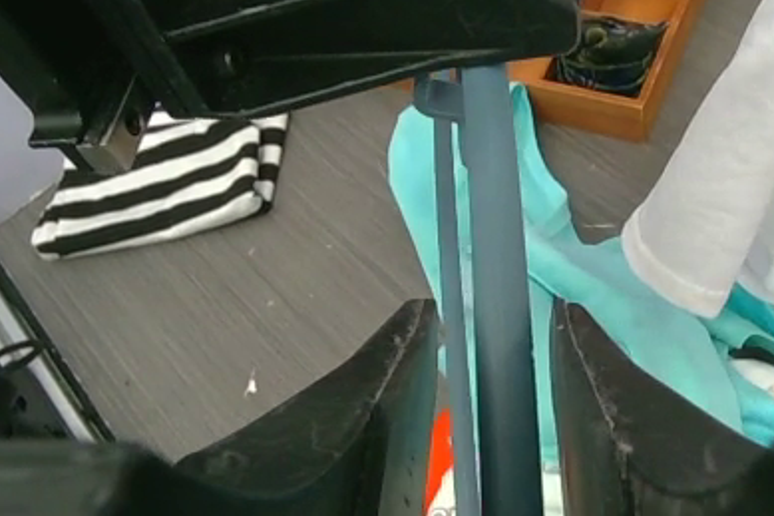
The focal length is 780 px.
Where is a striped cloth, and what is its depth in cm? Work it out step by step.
Position in the image: (156, 184)
Endpoints: (55, 196), (283, 153)
Apparent size = √((283 − 55)² + (196 − 153)²) = 232 px
Physical size ≈ 21.3 cm
Distance from the camera = focal length × physical size / apparent size = 780 × 21.3 / 232 = 71.6 cm
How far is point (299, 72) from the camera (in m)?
0.16
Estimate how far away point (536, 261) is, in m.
0.44
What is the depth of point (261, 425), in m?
0.09
